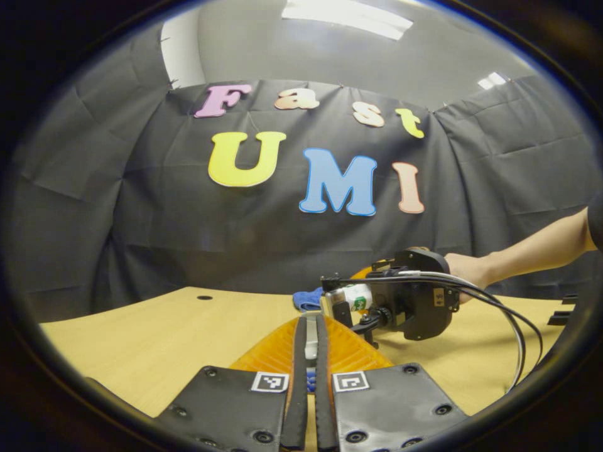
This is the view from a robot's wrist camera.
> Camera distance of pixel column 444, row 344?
9.9 inches
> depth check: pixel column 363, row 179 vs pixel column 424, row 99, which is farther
pixel column 424, row 99
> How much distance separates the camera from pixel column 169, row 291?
28.9 inches
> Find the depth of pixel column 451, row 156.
35.0 inches
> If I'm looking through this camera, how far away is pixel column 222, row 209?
31.9 inches
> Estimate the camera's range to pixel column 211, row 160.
32.5 inches
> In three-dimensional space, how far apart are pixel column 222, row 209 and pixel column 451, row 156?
50.6 inches
